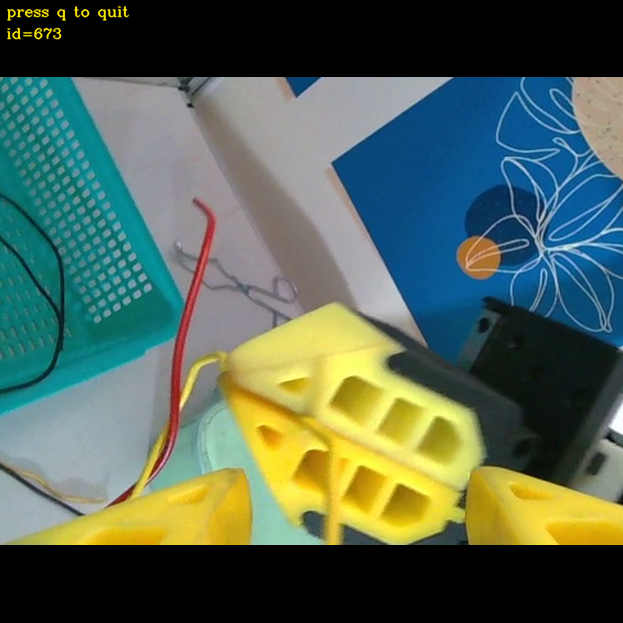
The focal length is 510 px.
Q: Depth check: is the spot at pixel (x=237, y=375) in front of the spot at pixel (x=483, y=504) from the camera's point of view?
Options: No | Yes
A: No
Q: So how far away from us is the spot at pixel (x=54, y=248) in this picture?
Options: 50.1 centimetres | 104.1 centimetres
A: 50.1 centimetres
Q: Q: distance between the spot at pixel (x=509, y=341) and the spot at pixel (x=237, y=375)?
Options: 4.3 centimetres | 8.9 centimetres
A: 8.9 centimetres
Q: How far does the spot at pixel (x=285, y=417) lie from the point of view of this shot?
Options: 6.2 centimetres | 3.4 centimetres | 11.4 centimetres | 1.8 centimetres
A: 11.4 centimetres
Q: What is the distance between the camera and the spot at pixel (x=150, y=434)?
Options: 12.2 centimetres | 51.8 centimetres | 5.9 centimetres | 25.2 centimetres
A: 51.8 centimetres
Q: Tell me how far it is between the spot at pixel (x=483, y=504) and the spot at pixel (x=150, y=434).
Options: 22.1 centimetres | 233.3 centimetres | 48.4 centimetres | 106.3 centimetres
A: 48.4 centimetres
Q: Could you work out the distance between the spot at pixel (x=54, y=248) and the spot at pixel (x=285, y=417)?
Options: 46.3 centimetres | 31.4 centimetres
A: 46.3 centimetres
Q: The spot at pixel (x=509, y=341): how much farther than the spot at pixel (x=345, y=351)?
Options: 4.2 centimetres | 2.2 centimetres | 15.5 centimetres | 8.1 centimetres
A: 4.2 centimetres
